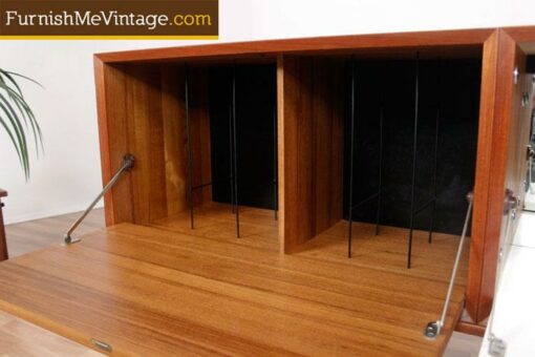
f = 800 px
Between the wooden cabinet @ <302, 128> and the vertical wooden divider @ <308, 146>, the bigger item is the wooden cabinet.
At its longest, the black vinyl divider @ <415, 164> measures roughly 0.41 metres.
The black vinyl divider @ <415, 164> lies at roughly 1.56 metres from the camera.
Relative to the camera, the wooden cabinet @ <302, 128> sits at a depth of 1.39 metres.
